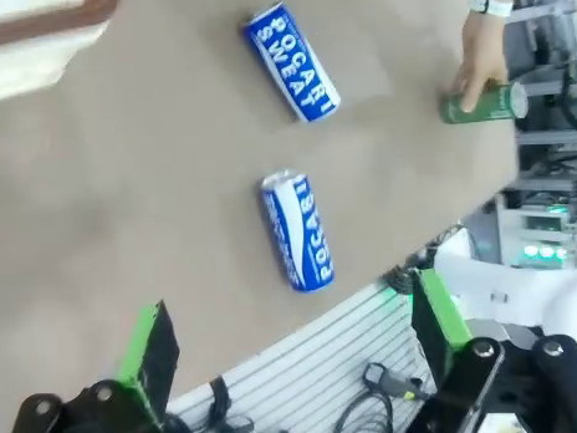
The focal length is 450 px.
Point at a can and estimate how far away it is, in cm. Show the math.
Position in the image: (291, 207)
Edges: (274, 237), (321, 224)
Apparent size = √((321 − 274)² + (237 − 224)²) = 49 px
Physical size ≈ 5.7 cm
Distance = focal length × physical size ÷ apparent size = 450 × 5.7 ÷ 49 = 52.3 cm
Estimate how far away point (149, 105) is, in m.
0.439
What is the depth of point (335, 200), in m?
0.619
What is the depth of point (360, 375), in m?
0.811
